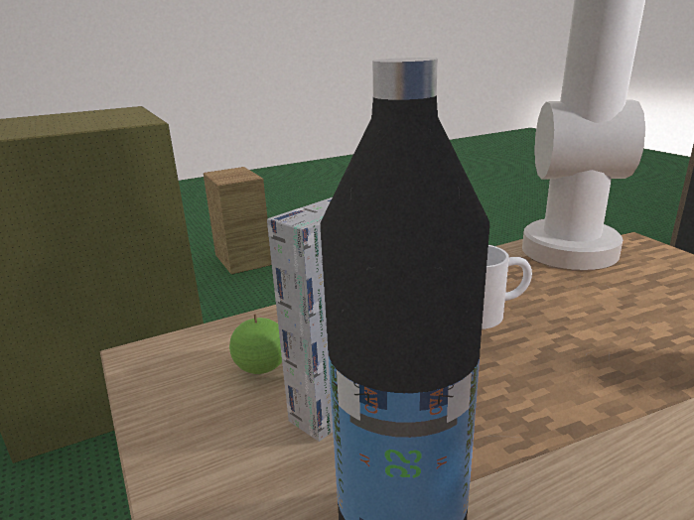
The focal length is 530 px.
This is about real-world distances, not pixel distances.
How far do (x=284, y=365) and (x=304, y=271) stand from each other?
0.106 m

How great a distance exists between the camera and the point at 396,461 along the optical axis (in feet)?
0.948

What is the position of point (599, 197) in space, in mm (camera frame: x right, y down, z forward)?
(349, -86, 737)

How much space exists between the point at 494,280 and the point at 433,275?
0.374 m

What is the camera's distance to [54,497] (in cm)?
153.0

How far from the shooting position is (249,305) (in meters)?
2.574

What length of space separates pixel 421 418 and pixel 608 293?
511 millimetres

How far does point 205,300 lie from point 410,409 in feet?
8.139

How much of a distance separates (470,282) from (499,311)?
1.266ft

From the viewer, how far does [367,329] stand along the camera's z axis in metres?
0.262

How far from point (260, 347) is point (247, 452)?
0.107 meters

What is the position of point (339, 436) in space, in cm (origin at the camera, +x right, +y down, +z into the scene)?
(-0.5, 10.4, 31.2)

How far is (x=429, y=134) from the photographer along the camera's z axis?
246 millimetres

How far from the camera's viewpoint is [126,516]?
145.8 cm

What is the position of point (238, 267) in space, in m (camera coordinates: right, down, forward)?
(-0.589, 0.041, 2.911)

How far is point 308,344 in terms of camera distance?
16.61 inches

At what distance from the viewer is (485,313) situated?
2.004ft

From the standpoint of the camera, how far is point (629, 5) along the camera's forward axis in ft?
2.080

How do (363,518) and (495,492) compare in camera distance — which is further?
(495,492)
